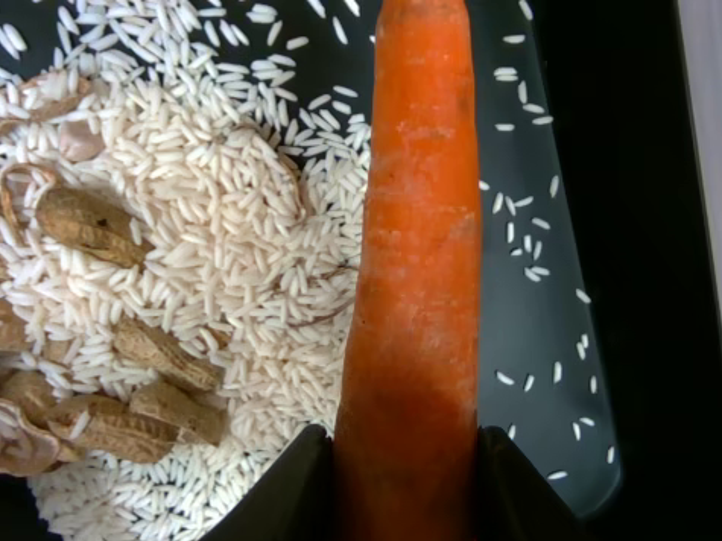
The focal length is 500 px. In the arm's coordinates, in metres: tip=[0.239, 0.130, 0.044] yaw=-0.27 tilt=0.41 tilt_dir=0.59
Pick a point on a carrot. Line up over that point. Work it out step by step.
Carrot: pixel (406, 415)
Where the gripper would land: (397, 449)
Gap right in the picture ≈ -0.003 m
Gap up in the picture ≈ 0.013 m
Picture right, in the arm's axes = (cos(yaw), sin(yaw)) = (cos(-0.27), sin(-0.27)) = (0.964, -0.267)
Picture up, in the arm's axes = (-sin(yaw), cos(yaw)) = (0.267, 0.964)
Move = gap right * picture right + gap up * picture up = -0.003 * (0.964, -0.267) + 0.013 * (0.267, 0.964) = (0.001, 0.013) m
Goal = tip + move = (0.239, 0.130) + (0.001, 0.013) = (0.240, 0.143) m
Distance to move = sqrt(0.001^2 + 0.013^2) = 0.013 m
Already lined up (within 0.02 m)? 0.013 < 0.02, so yes
